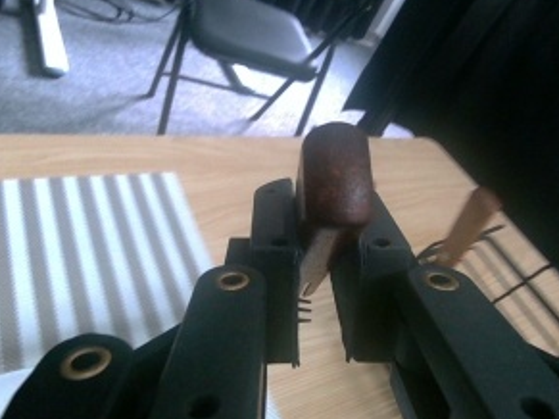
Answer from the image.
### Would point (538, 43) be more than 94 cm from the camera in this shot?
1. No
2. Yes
2

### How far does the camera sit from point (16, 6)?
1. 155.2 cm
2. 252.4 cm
1

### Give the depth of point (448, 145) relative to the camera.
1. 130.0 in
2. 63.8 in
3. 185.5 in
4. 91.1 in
2

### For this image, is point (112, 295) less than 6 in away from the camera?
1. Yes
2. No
2

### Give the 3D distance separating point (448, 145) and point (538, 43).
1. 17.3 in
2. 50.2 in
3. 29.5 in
1

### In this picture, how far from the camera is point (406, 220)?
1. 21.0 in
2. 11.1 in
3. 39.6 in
1

